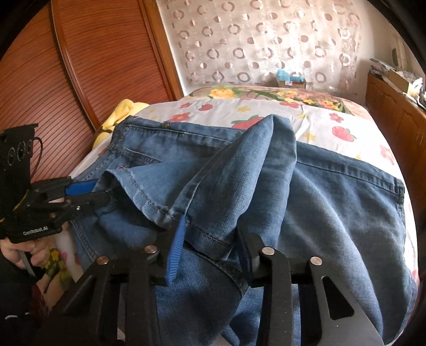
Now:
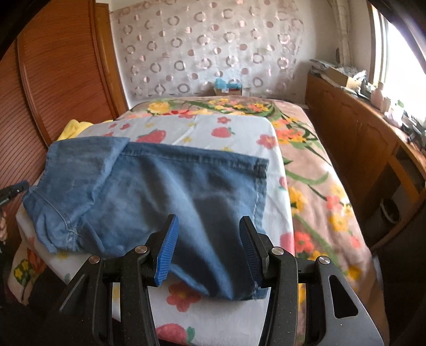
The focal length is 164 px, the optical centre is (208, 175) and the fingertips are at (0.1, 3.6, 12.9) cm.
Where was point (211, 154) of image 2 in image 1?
[357, 165]
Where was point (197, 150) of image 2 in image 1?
[339, 156]
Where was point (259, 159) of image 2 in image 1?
[397, 179]
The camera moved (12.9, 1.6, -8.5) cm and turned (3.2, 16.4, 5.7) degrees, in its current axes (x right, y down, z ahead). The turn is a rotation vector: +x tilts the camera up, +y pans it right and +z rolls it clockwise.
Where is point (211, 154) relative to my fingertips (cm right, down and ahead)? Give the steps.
In image 1: (357, 165)
Lens distortion: too large to triangulate
Estimated depth ≈ 27.4 cm
Right of the camera = (x − centre x) × depth ÷ focal length = (211 − 208) × 27.4 ÷ 164 = 0.5 cm
Down from the camera = (y − centre y) × depth ÷ focal length = (154 − 175) × 27.4 ÷ 164 = -3.5 cm
Offset = (right, down, depth) − fingertips = (0.5, -3.5, 27.4) − (0.1, 3.6, 12.9) = (0.4, -7.1, 14.5) cm
Between the fingers? no
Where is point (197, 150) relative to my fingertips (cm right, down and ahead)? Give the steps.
In image 1: (339, 156)
Lens distortion: too large to triangulate
Estimated depth ≈ 28.4 cm
Right of the camera = (x − centre x) × depth ÷ focal length = (197 − 208) × 28.4 ÷ 164 = -1.9 cm
Down from the camera = (y − centre y) × depth ÷ focal length = (150 − 175) × 28.4 ÷ 164 = -4.3 cm
Offset = (right, down, depth) − fingertips = (-1.9, -4.3, 28.4) − (0.1, 3.6, 12.9) = (-2.0, -7.9, 15.5) cm
Between the fingers? no
